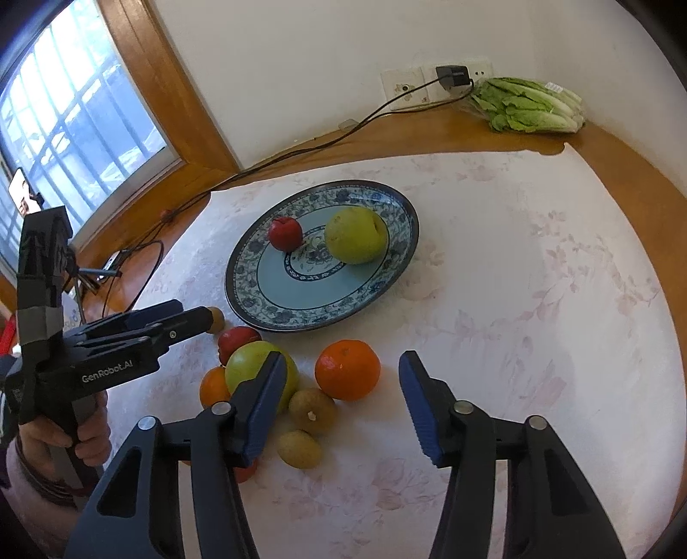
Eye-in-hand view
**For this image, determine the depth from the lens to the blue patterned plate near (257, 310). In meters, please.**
0.204 meters

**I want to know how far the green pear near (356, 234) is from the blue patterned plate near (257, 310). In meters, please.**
0.098 meters

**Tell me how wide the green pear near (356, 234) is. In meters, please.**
0.047 meters

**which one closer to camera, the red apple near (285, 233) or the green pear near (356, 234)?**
The green pear

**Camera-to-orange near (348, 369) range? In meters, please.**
0.133 meters

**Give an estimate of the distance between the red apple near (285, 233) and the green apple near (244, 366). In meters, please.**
0.129 meters

